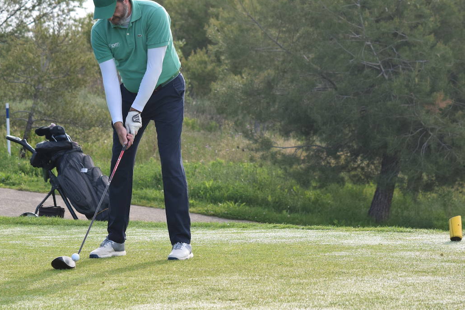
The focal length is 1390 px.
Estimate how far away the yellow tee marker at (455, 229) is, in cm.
1045.3
